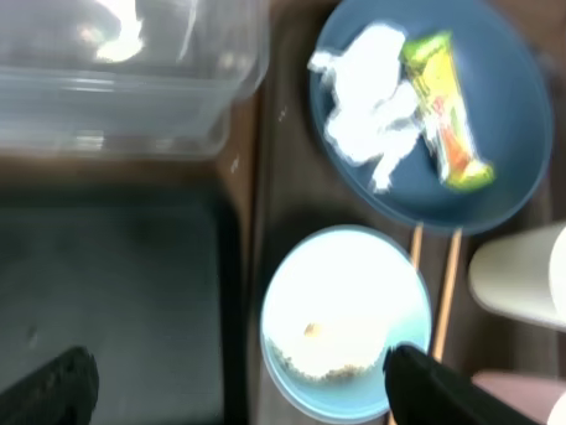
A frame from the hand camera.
Getting the yellow-green snack wrapper at pixel column 465, row 172 to the light-blue bowl at pixel column 347, row 249 means moving it which way on screen, right or left?
Answer:
left
Imagine someone sliding the light-blue bowl at pixel column 347, row 249 over to the cup at pixel column 550, row 273. Right or left, in the image?
Answer:
right
On the screen, to get to the cup at pixel column 550, row 273, which vertical direction does the yellow-green snack wrapper at pixel column 465, row 172 need to take?
Answer:
down
